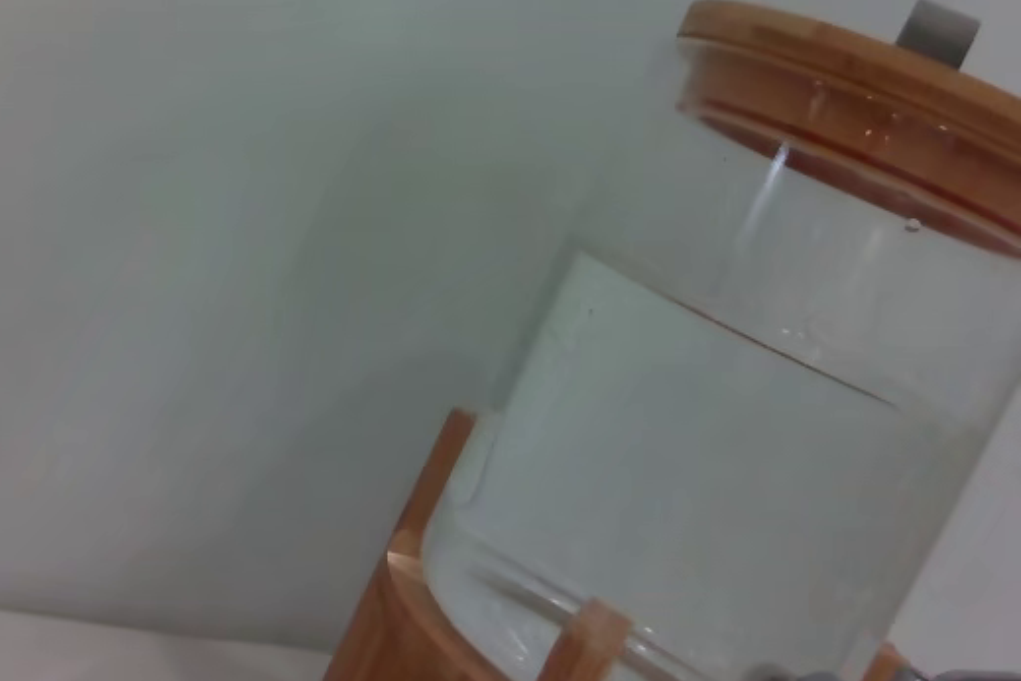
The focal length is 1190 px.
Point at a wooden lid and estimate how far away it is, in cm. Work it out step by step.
Position in the image: (864, 107)
Edge pixels: (833, 185), (890, 44)
Span in pixels = √((890 − 833)² + (185 − 44)²) = 152 px
Physical span ≈ 4.1 cm
Distance = focal length × physical span / span in pixels = 1190 × 4.1 / 152 = 32.1 cm
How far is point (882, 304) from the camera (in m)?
0.344
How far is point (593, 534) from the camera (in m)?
0.370
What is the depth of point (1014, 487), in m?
0.763
